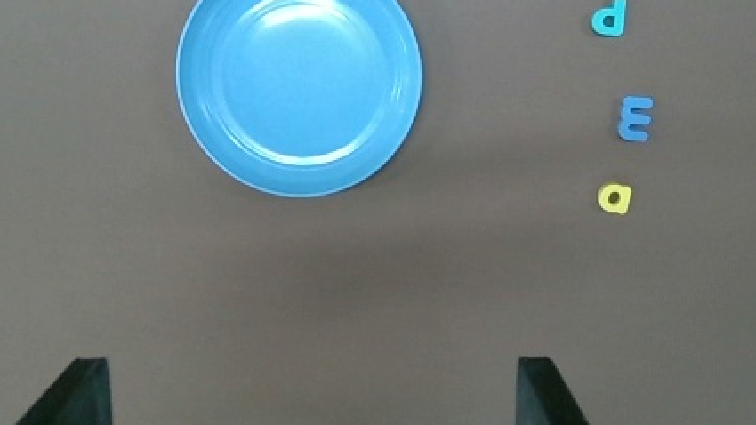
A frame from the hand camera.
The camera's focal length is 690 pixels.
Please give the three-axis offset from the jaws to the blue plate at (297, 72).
The blue plate at (297, 72) is 1.6 in left, 2.4 in up and 16.2 in forward.
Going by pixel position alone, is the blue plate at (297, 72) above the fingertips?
Yes.
